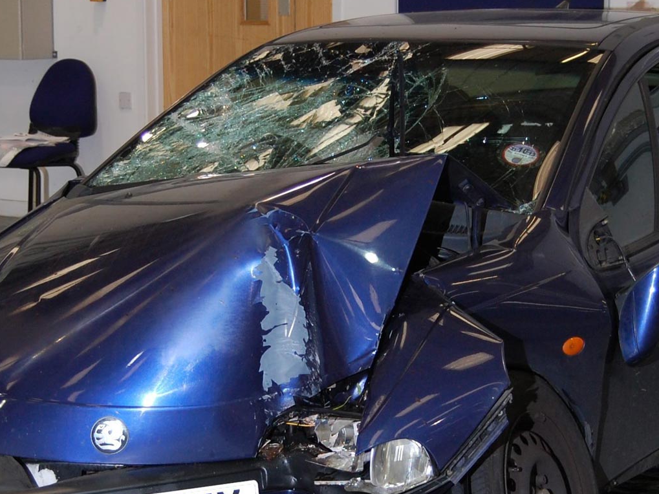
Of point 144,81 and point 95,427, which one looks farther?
point 144,81

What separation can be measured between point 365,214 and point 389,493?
1.97 ft

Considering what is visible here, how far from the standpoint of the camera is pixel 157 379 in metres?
2.85

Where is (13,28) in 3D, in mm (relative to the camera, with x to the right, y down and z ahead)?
(-2141, -1482, 10163)

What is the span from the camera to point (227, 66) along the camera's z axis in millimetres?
4306

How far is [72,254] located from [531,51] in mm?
1315

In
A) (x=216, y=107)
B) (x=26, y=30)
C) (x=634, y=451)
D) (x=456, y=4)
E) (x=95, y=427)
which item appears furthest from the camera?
(x=26, y=30)

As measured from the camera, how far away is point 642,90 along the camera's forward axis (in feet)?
12.2

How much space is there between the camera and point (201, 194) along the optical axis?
11.0 feet

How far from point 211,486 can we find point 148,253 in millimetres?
577

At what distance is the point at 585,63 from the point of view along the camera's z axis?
3672mm

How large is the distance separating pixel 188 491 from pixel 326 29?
6.40 ft

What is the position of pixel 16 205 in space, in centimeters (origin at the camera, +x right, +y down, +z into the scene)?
(-223, -29, 1058)

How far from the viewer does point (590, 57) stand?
369 centimetres

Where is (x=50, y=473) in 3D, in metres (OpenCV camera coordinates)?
(-0.56, 0.45, 2.94)

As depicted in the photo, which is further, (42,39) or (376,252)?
(42,39)

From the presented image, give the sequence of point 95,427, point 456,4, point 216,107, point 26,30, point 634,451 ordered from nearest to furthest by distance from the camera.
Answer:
point 95,427, point 634,451, point 216,107, point 456,4, point 26,30

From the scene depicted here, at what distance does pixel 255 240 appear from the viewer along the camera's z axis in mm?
3004

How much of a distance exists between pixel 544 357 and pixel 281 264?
59 centimetres

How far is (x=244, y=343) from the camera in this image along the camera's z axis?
115 inches

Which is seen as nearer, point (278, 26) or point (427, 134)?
point (427, 134)

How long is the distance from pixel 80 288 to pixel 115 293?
97 mm

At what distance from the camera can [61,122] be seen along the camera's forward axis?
9859mm
